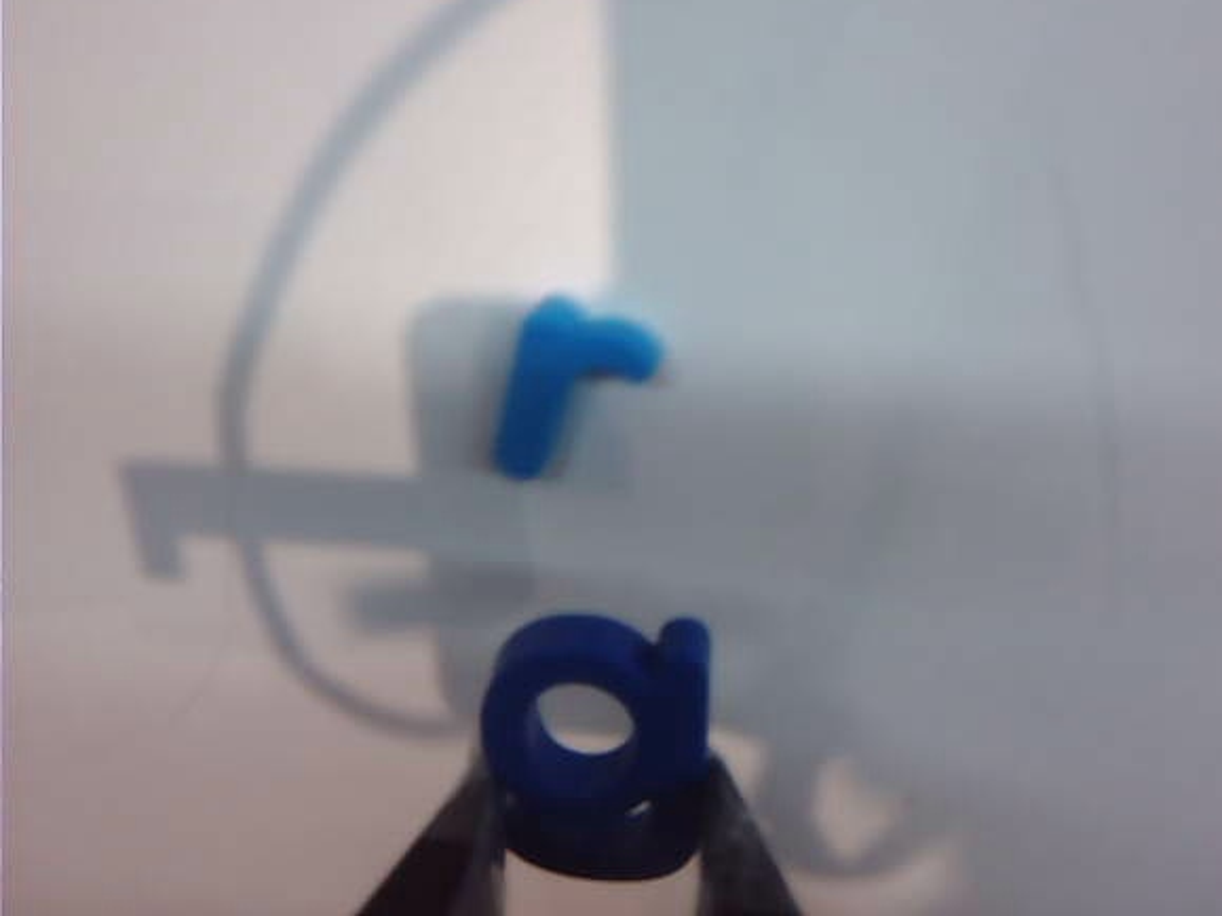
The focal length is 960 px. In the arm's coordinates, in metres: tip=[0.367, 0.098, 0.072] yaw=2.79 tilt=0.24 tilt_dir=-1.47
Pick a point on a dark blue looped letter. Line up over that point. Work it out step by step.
Dark blue looped letter: pixel (592, 716)
Going straight down, the gripper lands at: (610, 737)
Error right in the picture ≈ -0.010 m
Error up in the picture ≈ -0.022 m (as if seen from straight overhead; perspective puts the point's pixel above the landing spot)
Picture right, in the arm's axes = (cos(yaw), sin(yaw)) = (cos(2.79), sin(2.79)) = (-0.939, 0.344)
Picture up, in the arm's axes = (-sin(yaw), cos(yaw)) = (-0.344, -0.939)
Move = error right × picture right + error up × picture up = -0.010 × (-0.939, 0.344) + (-0.022) × (-0.344, -0.939) = (0.017, 0.017) m
New position = tip + move = (0.367, 0.098) + (0.017, 0.017) = (0.384, 0.115) m
Distance to move = √(0.017² + 0.017²) = 0.024 m
Lined up before the move (within 0.02 m)? 0.024 ≥ 0.02, so no
